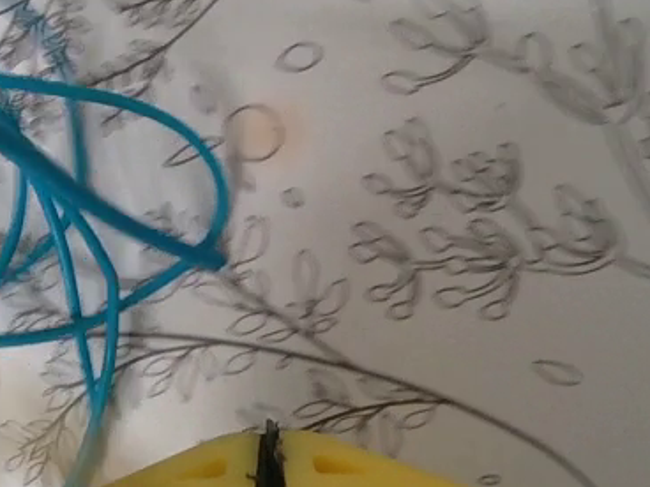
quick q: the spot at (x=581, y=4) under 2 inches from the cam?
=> No
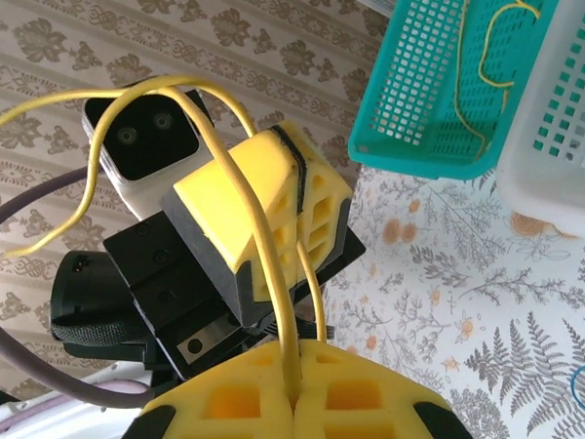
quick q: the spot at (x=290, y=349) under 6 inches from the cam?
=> Yes
